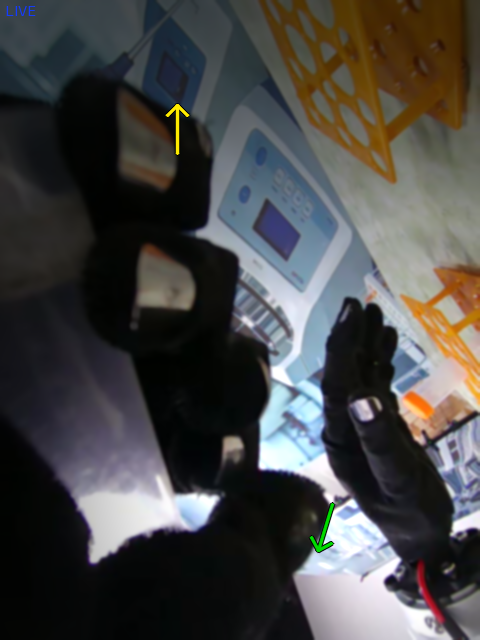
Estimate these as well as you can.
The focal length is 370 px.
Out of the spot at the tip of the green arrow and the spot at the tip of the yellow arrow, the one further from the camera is the spot at the tip of the green arrow.
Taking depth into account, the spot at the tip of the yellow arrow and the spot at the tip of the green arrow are 203 centimetres apart.
